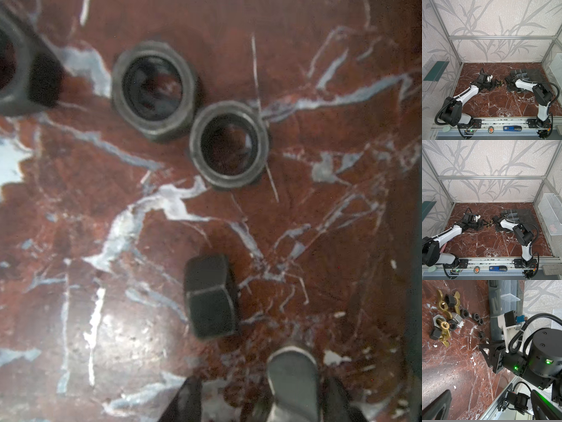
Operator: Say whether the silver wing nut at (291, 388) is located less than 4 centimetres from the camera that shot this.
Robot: No
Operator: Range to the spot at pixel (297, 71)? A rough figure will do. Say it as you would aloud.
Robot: Eight centimetres
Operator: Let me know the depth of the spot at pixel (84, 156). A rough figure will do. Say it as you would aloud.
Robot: Nine centimetres
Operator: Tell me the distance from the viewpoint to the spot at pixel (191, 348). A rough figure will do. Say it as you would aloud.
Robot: Ten centimetres
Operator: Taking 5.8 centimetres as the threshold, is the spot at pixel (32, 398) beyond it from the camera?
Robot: Yes
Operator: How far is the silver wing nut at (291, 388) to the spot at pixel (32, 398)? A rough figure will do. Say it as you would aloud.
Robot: Nine centimetres
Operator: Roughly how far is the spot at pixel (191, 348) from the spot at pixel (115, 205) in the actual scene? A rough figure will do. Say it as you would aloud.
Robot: Five centimetres
